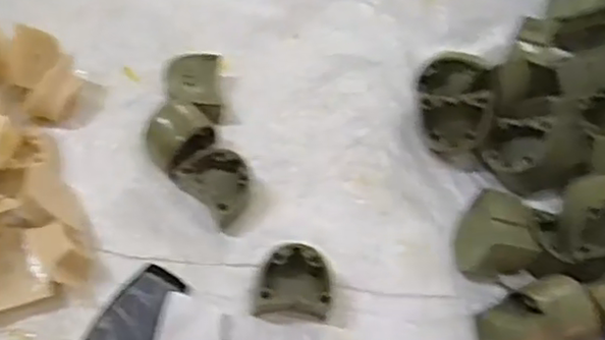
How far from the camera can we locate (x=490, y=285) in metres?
0.443

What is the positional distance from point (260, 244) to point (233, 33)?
0.178 meters

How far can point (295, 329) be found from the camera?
1.352 ft

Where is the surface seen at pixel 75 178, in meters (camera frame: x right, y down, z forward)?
(-0.153, 0.006, 0.436)

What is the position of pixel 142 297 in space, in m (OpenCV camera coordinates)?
(-0.097, 0.077, 0.395)

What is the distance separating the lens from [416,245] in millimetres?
446

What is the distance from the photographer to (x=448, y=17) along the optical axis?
54.9 centimetres

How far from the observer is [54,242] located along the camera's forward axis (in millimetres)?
376

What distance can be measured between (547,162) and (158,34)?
11.44 inches

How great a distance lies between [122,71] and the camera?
1.606 ft

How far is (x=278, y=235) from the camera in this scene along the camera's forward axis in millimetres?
440

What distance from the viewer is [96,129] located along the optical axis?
17.95 inches

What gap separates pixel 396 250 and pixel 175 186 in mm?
150

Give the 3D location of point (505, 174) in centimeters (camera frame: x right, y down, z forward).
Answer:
(13.0, 0.3, 46.3)

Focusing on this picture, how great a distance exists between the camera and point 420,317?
42.1 centimetres

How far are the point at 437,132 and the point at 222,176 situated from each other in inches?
5.74

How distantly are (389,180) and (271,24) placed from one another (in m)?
0.156
